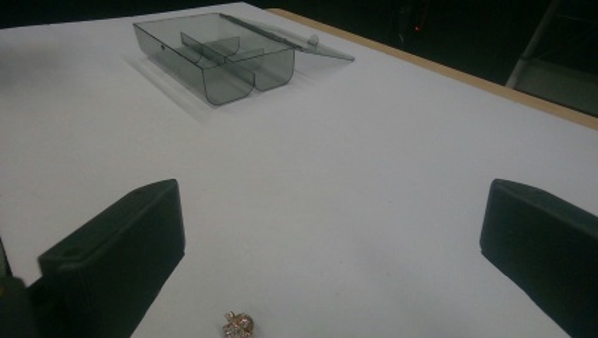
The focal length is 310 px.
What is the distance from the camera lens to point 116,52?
43.5 centimetres

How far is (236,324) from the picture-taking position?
0.512 ft

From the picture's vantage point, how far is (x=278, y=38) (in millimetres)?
390

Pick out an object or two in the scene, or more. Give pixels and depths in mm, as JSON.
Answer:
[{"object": "small gold trinket", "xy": [237, 324], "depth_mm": 156}]

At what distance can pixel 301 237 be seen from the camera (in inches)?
8.22

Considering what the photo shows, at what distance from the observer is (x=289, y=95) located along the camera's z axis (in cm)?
37.0

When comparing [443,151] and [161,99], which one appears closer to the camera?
[443,151]

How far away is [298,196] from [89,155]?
0.180 meters

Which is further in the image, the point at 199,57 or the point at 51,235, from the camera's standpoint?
the point at 199,57

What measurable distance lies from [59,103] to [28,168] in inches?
4.31

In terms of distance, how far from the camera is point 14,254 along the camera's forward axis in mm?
183

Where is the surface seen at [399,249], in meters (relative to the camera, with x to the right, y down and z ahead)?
(0.068, 0.055, 0.206)

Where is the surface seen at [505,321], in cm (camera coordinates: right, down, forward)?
(11.8, 8.7, 17.3)

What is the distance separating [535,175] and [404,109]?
0.146 meters

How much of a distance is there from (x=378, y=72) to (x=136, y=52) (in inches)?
13.80

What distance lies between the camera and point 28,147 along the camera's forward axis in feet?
0.853

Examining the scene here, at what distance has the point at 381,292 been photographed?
18.2 cm
